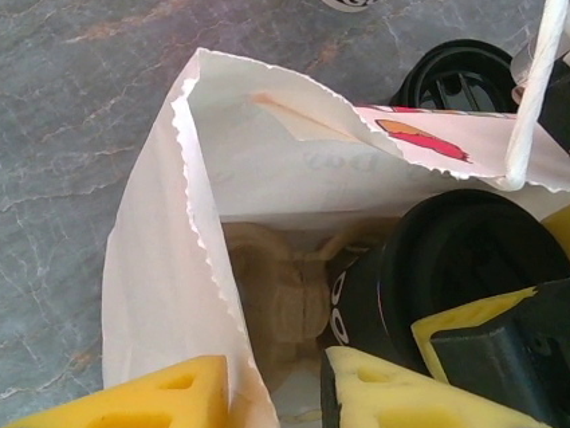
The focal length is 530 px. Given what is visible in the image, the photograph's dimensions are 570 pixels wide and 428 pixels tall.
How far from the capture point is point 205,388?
0.078m

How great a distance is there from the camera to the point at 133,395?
75 millimetres

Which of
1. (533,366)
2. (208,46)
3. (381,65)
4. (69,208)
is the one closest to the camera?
(533,366)

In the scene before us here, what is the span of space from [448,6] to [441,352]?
0.359m

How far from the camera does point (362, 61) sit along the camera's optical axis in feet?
1.320

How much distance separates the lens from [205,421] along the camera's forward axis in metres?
0.072

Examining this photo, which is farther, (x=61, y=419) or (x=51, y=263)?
(x=51, y=263)

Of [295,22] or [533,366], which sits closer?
[533,366]

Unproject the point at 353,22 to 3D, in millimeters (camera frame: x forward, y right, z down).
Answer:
(406, 53, -150)

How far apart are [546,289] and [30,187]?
0.284 meters

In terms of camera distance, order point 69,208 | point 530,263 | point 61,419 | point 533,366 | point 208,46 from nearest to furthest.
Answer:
1. point 61,419
2. point 533,366
3. point 530,263
4. point 69,208
5. point 208,46

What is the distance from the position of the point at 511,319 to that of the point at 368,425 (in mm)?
88

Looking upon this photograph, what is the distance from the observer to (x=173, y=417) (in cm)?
7.0

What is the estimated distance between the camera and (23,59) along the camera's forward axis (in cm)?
32.4

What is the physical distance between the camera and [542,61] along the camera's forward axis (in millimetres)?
120

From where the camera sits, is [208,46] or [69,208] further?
[208,46]

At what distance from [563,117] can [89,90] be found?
0.290 m

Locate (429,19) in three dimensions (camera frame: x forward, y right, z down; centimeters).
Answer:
(43.0, 12.0, -16.1)

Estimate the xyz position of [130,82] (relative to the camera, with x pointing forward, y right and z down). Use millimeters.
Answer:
(343, -103, -88)

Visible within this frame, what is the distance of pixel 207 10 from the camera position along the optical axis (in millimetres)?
369

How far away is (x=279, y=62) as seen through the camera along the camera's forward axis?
0.380 metres
